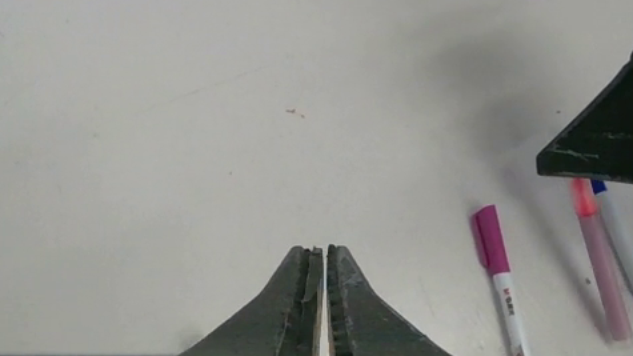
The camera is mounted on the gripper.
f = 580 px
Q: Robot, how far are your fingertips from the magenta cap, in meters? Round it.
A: 0.20m.
